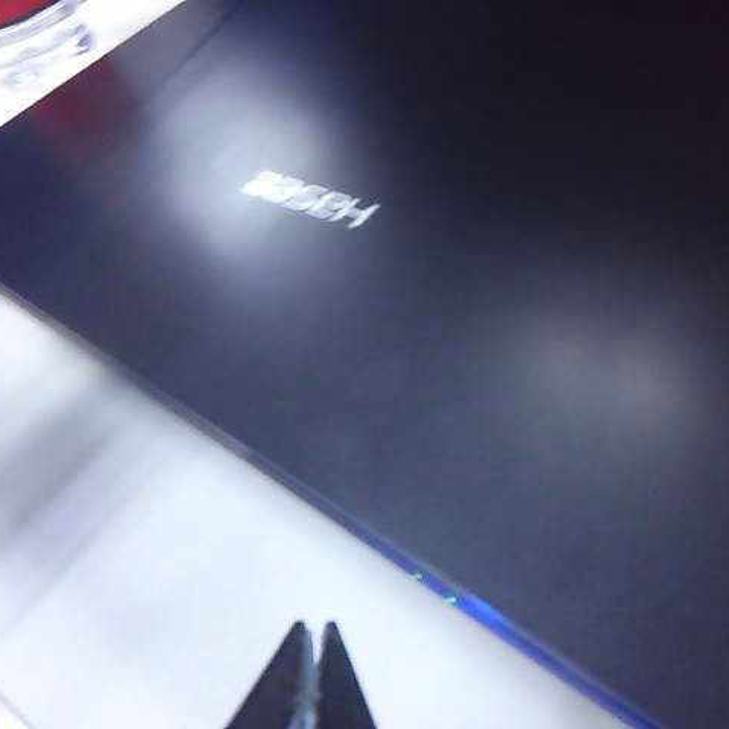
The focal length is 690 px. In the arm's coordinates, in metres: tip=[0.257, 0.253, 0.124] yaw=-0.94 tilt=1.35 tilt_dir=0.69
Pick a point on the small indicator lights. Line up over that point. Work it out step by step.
Small indicator lights: at (418, 576)
Going straight down, the gripper lands at: (374, 714)
Error right in the image ≈ 0.007 m
Error up in the image ≈ 0.027 m
Image right, in the arm's axes = (cos(yaw), sin(yaw)) = (cos(-0.94), sin(-0.94)) = (0.590, -0.808)
Image up, in the arm's axes = (-sin(yaw), cos(yaw)) = (0.808, 0.590)
Move = error right × image right + error up × image up = 0.007 × (0.590, -0.808) + 0.027 × (0.808, 0.590) = (0.026, 0.010) m
Goal = tip + move = (0.257, 0.253) + (0.026, 0.010) = (0.283, 0.263) m
Distance to move = √(0.026² + 0.010²) = 0.028 m
Already lined up (within 0.02 m)? 0.028 ≥ 0.02, so no
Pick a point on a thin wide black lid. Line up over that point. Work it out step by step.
Thin wide black lid: at (492, 274)
Going straight down, the gripper lands at: (374, 714)
Error right in the image ≈ 0.032 m
Error up in the image ≈ 0.102 m
Image right, in the arm's axes = (cos(yaw), sin(yaw)) = (cos(-0.94), sin(-0.94)) = (0.590, -0.808)
Image up, in the arm's axes = (-sin(yaw), cos(yaw)) = (0.808, 0.590)
Move = error right × image right + error up × image up = 0.032 × (0.590, -0.808) + 0.102 × (0.808, 0.590) = (0.101, 0.034) m
Goal = tip + move = (0.257, 0.253) + (0.101, 0.034) = (0.358, 0.287) m
Distance to move = √(0.101² + 0.034²) = 0.107 m
Already lined up (within 0.02 m)? 0.107 ≥ 0.02, so no
